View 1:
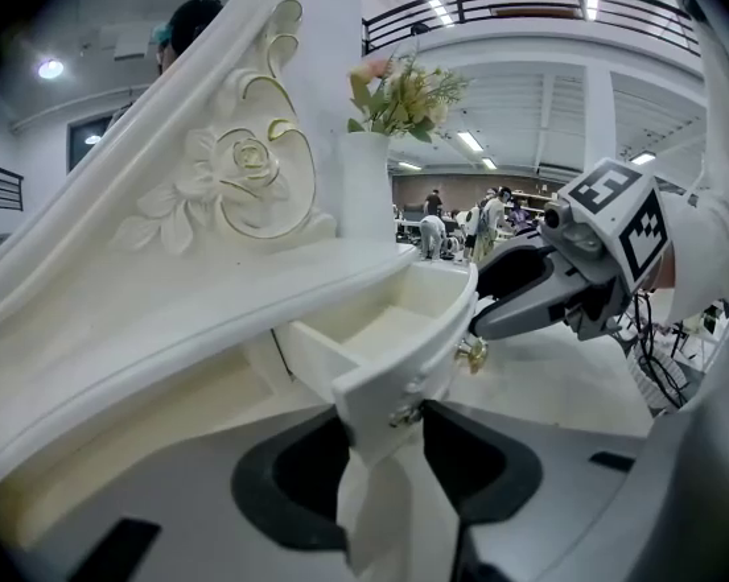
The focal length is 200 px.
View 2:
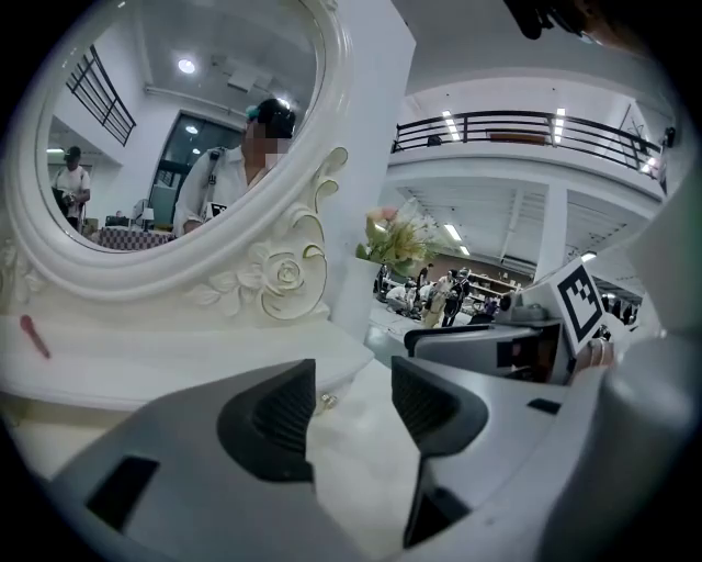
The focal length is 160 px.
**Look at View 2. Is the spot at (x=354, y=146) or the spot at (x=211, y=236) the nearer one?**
The spot at (x=211, y=236)

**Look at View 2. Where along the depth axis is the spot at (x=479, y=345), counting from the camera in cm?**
About 9.6 cm

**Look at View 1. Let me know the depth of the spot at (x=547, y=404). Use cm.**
About 10.8 cm

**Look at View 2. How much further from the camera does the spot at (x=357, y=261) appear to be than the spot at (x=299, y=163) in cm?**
About 13.3 cm

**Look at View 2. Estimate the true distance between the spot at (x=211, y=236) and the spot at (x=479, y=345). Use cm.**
About 27.7 cm

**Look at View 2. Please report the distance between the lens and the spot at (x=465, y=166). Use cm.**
About 158.7 cm

